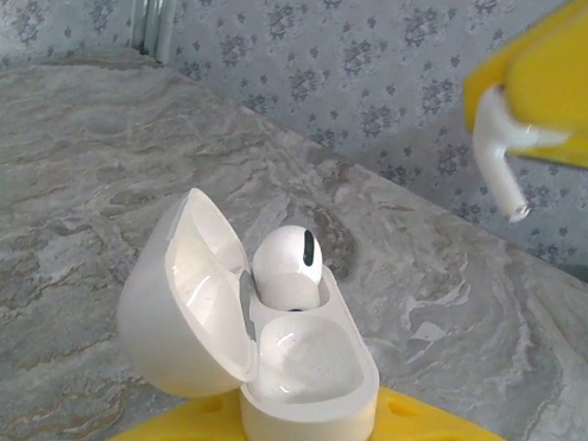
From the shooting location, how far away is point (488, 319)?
433 millimetres

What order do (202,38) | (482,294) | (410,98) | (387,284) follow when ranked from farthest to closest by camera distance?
(202,38) → (410,98) → (482,294) → (387,284)

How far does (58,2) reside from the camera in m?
0.56

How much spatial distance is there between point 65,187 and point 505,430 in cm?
39.4

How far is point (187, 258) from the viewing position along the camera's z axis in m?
0.07

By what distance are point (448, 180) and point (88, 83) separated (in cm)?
47.0

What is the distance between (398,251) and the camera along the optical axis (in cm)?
47.3

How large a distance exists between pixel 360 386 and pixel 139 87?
1.867ft

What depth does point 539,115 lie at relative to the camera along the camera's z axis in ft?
0.34

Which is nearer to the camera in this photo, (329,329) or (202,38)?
(329,329)

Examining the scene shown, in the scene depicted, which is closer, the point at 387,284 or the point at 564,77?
the point at 564,77

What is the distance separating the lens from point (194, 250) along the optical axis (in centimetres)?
7.6

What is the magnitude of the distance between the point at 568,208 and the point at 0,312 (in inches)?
24.65

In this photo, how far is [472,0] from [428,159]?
7.83 inches

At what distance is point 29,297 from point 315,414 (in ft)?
0.95

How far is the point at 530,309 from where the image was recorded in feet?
1.54

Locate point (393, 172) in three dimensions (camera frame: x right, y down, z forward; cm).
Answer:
(14.3, -6.8, 67.1)

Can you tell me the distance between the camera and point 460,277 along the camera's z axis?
0.47m

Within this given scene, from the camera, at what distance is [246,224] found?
42.6cm

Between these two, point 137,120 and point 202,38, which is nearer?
point 137,120

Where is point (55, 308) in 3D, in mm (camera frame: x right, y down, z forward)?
(-152, 56, 295)

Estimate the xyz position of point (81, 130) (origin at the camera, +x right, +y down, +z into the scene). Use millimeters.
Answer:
(-207, -88, 459)

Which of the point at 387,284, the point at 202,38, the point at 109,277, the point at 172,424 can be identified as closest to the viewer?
the point at 172,424
